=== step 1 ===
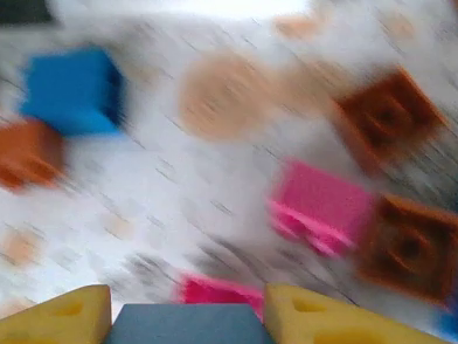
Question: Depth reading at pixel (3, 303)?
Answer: approx. 203mm

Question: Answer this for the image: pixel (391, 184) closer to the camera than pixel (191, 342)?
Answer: nope

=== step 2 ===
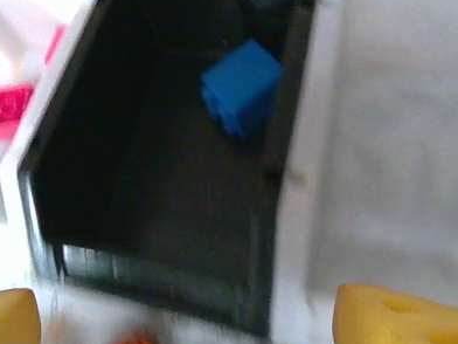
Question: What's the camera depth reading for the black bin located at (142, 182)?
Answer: approx. 274mm

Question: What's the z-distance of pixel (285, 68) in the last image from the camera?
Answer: approx. 200mm

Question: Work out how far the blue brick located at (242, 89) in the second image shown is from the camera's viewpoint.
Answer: approx. 252mm

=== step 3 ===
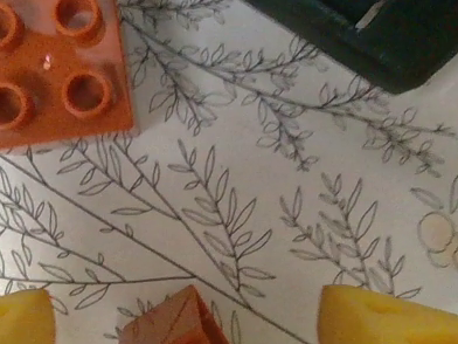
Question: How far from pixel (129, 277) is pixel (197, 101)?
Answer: approx. 45mm

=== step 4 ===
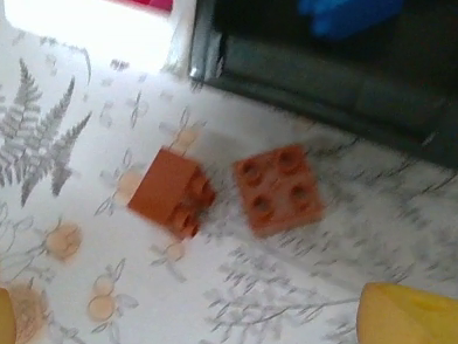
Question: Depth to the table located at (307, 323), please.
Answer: approx. 197mm

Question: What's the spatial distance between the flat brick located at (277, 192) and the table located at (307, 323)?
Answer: approx. 55mm

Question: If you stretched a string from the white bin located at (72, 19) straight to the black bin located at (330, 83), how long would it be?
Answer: approx. 136mm

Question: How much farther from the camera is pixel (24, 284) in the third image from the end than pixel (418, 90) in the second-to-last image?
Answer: 148mm

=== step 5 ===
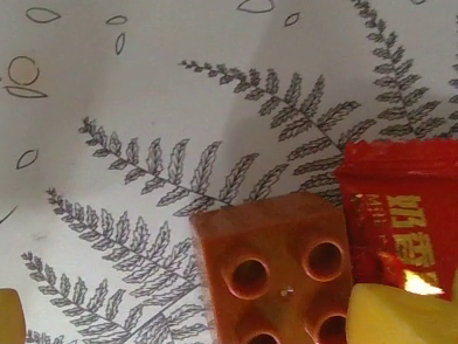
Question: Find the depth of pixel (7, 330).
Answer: approx. 85mm

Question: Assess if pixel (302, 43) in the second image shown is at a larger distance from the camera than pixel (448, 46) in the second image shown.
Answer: nope

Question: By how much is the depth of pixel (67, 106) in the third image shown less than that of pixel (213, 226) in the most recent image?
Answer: 22mm

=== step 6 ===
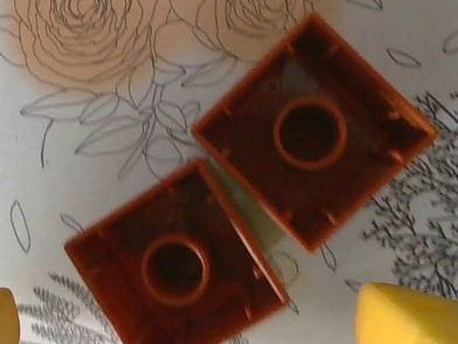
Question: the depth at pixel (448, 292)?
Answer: approx. 109mm

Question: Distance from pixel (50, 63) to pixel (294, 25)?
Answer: approx. 60mm

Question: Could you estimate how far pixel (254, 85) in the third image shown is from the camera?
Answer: approx. 112mm

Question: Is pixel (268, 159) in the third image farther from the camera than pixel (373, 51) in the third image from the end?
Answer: nope

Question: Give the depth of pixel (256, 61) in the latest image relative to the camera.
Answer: approx. 106mm

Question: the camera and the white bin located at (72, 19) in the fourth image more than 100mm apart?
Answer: yep

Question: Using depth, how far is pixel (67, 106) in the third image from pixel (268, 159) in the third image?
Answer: approx. 50mm

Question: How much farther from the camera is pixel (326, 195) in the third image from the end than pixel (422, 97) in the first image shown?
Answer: 30mm

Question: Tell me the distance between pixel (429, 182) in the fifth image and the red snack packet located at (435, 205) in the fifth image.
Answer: approx. 5mm

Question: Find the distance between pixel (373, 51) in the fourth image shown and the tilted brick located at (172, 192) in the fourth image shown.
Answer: approx. 124mm

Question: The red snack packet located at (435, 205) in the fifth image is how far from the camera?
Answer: approx. 103mm

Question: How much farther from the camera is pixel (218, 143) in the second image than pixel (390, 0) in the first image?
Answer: 52mm

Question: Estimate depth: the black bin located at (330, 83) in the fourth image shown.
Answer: approx. 189mm

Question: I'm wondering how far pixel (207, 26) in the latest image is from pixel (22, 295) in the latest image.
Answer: approx. 80mm

